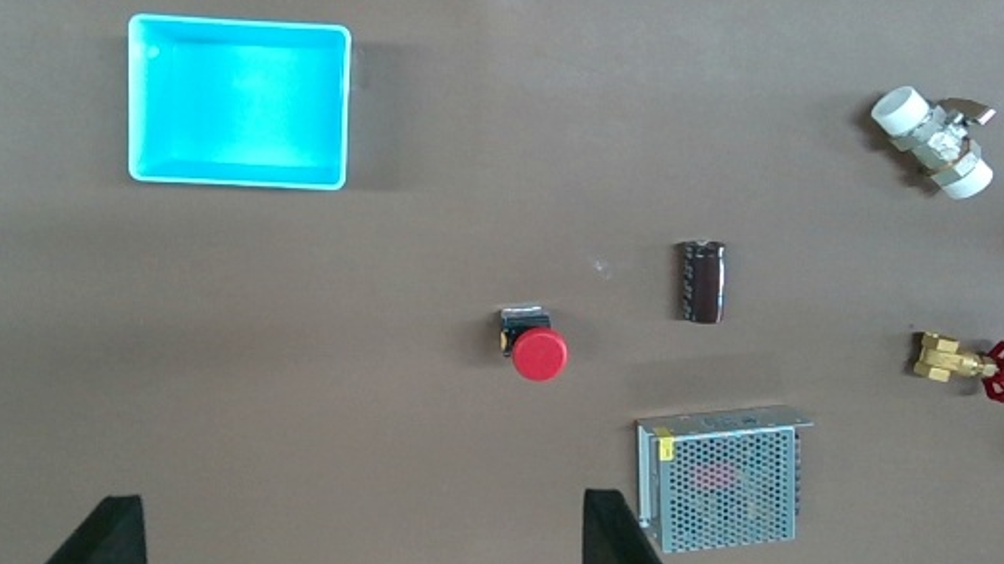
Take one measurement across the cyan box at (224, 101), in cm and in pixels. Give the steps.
Real size ≈ 15.5 cm
Edge pixels: (129, 97), (348, 107)
Apparent size = √((348 - 129)² + (107 - 97)²) = 219 px
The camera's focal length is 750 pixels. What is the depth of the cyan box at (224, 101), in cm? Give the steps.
Distance from the camera = focal length · real size / apparent size = 750 · 15.5 / 219 = 53.1 cm
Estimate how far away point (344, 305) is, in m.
0.585
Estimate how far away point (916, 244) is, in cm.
59.8
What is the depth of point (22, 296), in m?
0.572
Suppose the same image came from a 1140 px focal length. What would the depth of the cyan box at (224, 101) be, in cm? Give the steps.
Distance from the camera = focal length · real size / apparent size = 1140 · 15.5 / 219 = 80.7 cm
